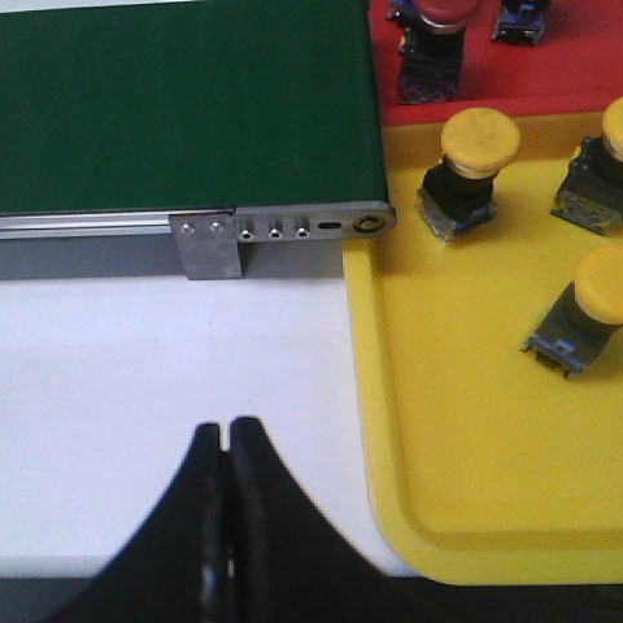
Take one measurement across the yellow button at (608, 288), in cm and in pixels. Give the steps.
True span ~ 3.5 cm
Edges: (608, 245), (608, 323)
Span in the image = 323 - 245 = 78 px
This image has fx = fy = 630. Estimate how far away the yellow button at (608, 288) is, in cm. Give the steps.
Distance from the camera = focal length * true span / span in the image = 630 * 3.5 / 78 = 28.3 cm
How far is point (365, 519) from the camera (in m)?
0.31
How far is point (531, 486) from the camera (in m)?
0.31
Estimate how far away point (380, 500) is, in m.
0.29
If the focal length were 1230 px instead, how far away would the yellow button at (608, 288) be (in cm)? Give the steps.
Distance from the camera = focal length * true span / span in the image = 1230 * 3.5 / 78 = 55.2 cm
